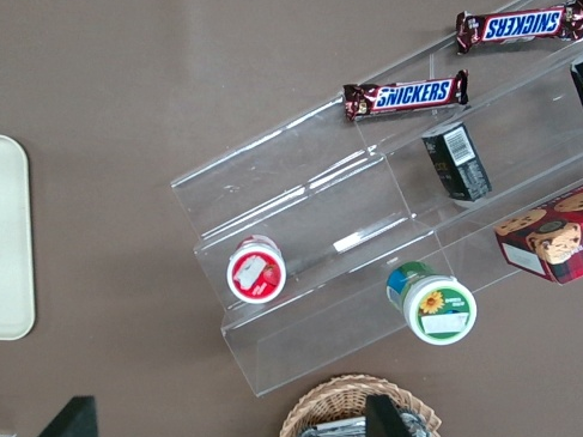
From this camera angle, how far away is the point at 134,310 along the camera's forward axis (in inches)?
23.06

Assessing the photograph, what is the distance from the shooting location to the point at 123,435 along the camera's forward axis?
60.7cm

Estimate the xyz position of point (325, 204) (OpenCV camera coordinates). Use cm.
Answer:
(4.0, -1.7, 57.4)

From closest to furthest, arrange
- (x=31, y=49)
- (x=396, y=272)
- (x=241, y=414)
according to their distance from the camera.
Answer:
(x=396, y=272) → (x=31, y=49) → (x=241, y=414)

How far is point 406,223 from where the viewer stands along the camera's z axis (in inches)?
22.78

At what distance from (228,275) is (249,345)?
12.4 cm

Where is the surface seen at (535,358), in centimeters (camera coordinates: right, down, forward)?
(30.6, 17.7, 61.2)

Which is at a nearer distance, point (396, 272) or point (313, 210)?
point (396, 272)

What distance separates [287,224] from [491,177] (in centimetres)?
24.4

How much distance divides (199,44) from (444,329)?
0.407 metres

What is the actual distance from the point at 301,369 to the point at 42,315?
33.7 centimetres

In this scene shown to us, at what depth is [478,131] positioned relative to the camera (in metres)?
0.571

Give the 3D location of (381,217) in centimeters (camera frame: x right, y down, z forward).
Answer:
(10.8, -0.1, 57.9)

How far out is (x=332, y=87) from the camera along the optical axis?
1.833ft

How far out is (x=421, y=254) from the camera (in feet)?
1.547

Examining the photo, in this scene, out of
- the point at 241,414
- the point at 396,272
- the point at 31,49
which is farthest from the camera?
the point at 241,414

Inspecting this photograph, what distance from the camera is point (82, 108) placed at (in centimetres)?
55.3

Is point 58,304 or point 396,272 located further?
point 58,304

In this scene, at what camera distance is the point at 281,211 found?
569 millimetres

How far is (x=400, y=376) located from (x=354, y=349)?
0.409ft

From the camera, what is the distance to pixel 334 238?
0.582 m

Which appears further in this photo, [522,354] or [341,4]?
[522,354]

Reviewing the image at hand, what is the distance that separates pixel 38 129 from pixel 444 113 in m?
0.472
